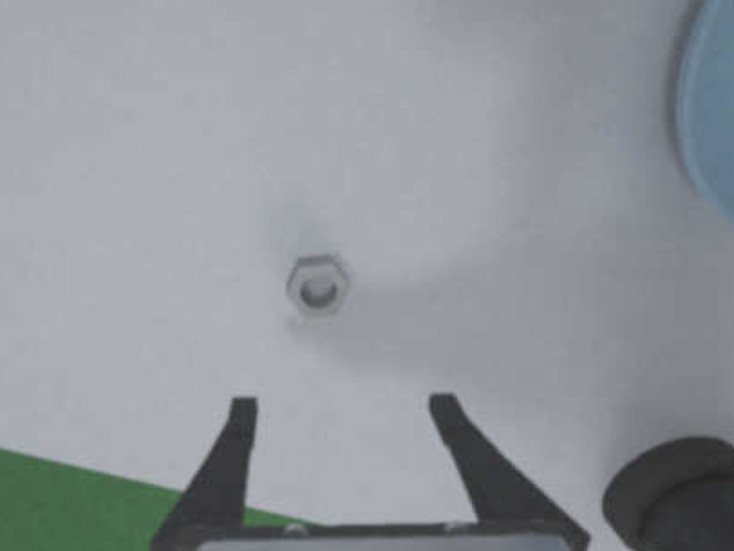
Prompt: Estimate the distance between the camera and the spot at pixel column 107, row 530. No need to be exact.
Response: 107 cm.

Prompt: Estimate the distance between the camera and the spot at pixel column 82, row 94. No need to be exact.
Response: 17 cm.

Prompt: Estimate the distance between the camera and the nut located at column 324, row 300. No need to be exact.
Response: 22 cm.

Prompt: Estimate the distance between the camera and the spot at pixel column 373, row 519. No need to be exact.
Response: 29 cm.

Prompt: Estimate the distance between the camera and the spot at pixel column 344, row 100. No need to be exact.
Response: 19 cm.

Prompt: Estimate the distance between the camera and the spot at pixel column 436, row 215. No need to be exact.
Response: 22 cm.

